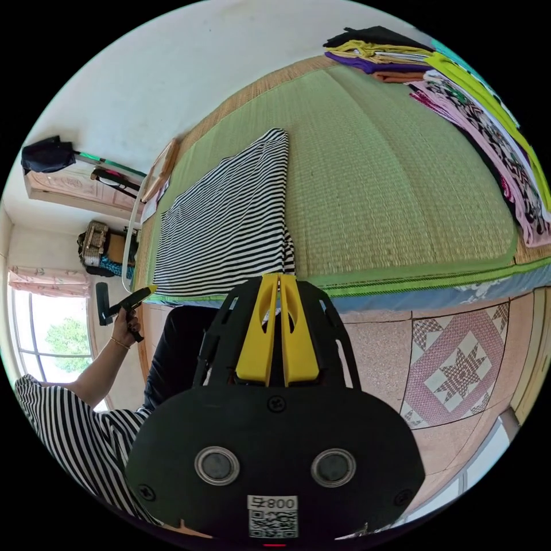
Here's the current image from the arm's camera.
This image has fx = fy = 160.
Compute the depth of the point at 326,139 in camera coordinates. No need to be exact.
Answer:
Approx. 27 cm
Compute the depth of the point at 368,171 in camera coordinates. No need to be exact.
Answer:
Approx. 22 cm
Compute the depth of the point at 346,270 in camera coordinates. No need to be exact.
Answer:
Approx. 23 cm
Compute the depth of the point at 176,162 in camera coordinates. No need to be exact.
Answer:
Approx. 75 cm
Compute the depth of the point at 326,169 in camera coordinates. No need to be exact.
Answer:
Approx. 26 cm
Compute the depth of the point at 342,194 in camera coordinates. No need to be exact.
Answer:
Approx. 24 cm
